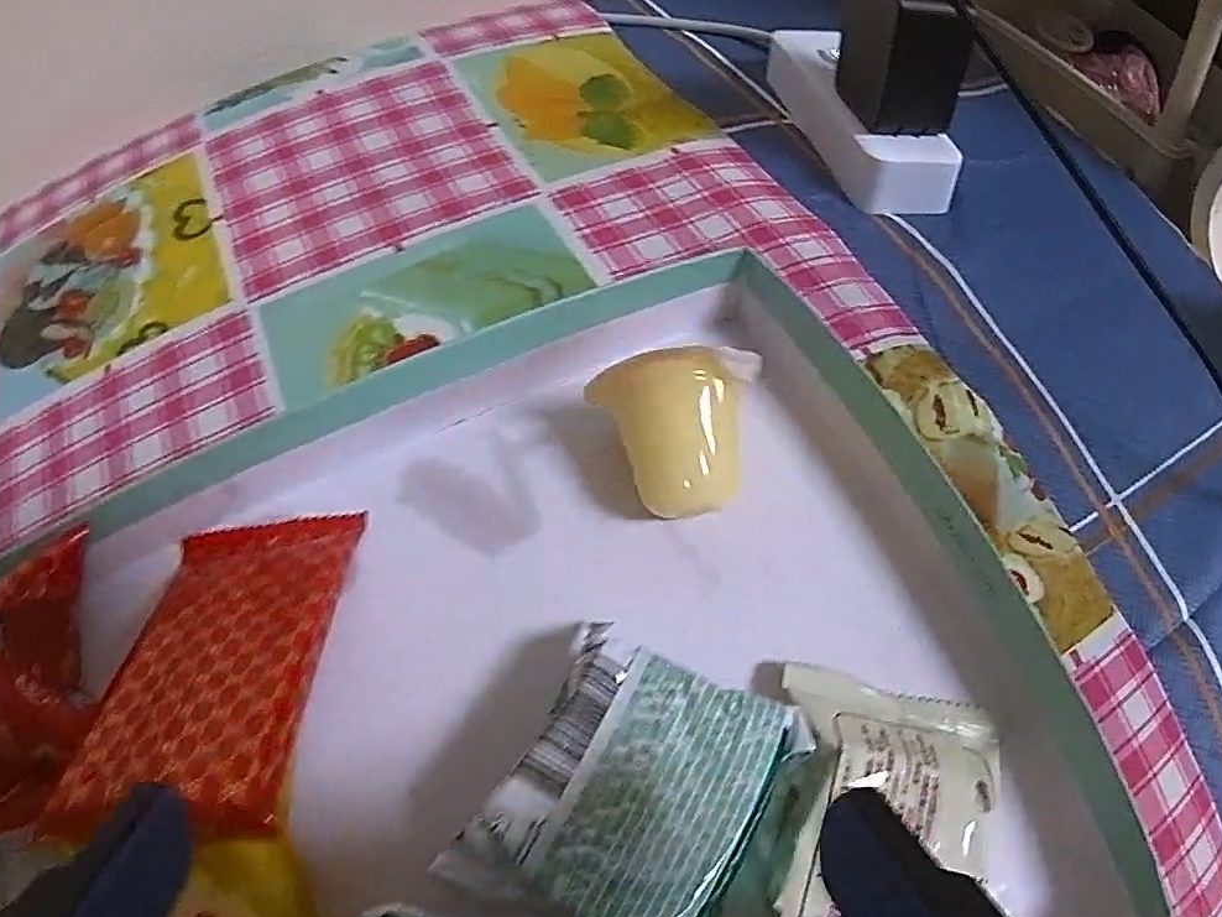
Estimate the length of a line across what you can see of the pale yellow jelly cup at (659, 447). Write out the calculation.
Real span ≈ 4.3 cm
Edges: (649, 509), (677, 348)
Span in the image = √((677 − 649)² + (509 − 348)²) = 163 px
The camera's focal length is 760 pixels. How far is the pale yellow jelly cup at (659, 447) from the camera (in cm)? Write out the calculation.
Distance = focal length × real span ÷ span in the image = 760 × 4.3 ÷ 163 = 20.0 cm
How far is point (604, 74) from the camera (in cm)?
31.5
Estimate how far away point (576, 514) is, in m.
0.211
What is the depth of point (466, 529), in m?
0.213
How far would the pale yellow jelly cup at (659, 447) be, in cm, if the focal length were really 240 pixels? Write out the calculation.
Distance = focal length × real span ÷ span in the image = 240 × 4.3 ÷ 163 = 6.3 cm
